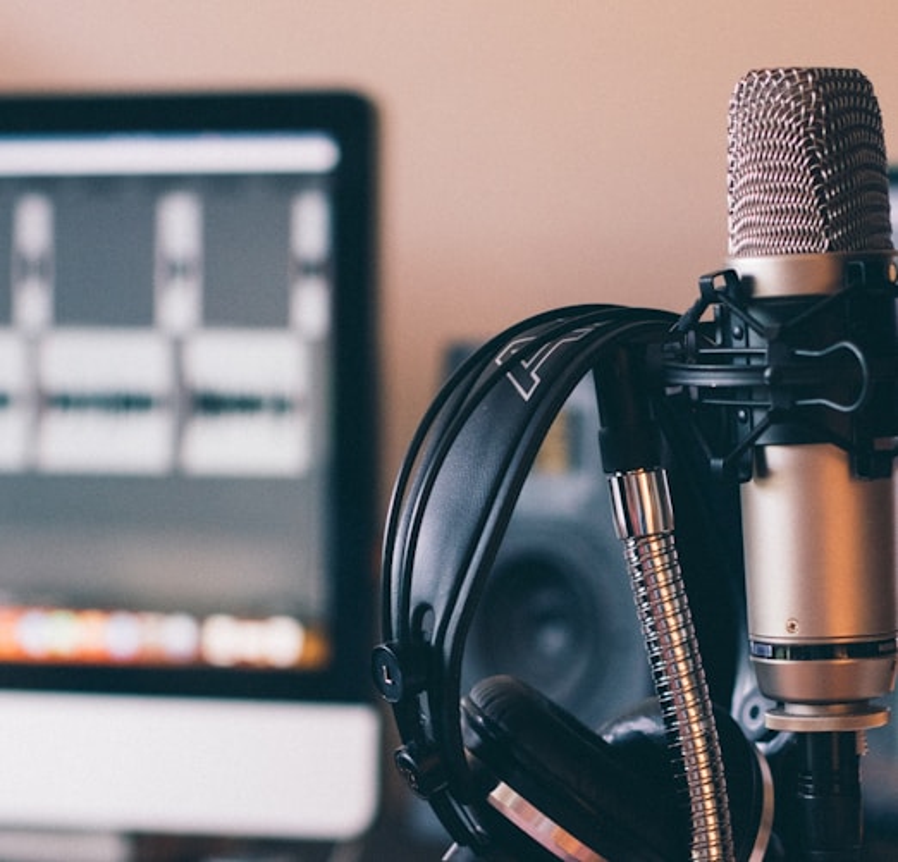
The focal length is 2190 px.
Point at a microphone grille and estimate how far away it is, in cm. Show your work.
Position in the image: (805, 164)
Opposite edges: (799, 69), (812, 252)
Span in pixels = √((812 - 799)² + (252 - 69)²) = 183 px
Real span ≈ 5.6 cm
Depth = focal length · real span / span in pixels = 2190 · 5.6 / 183 = 67.0 cm
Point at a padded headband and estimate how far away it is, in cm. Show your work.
Position in the image: (473, 523)
Opposite edges: (401, 766), (551, 312)
Span in pixels = √((551 - 401)² + (766 - 312)²) = 478 px
Real span ≈ 14.2 cm
Depth = focal length · real span / span in pixels = 2190 · 14.2 / 478 = 65.1 cm
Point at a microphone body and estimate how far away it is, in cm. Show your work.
Position in the image: (814, 394)
Opposite edges: (804, 69), (830, 730)
Span in pixels = √((830 - 804)² + (730 - 69)²) = 662 px
Real span ≈ 19.7 cm
Depth = focal length · real span / span in pixels = 2190 · 19.7 / 662 = 65.2 cm
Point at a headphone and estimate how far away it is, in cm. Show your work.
Position in the image: (501, 718)
Opposite edges: (470, 357), (563, 857)
Span in pixels = √((563 - 470)² + (857 - 357)²) = 509 px
Real span ≈ 15.3 cm
Depth = focal length · real span / span in pixels = 2190 · 15.3 / 509 = 65.8 cm
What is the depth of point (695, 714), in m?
0.661
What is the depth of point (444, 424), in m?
0.673
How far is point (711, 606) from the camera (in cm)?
74.9
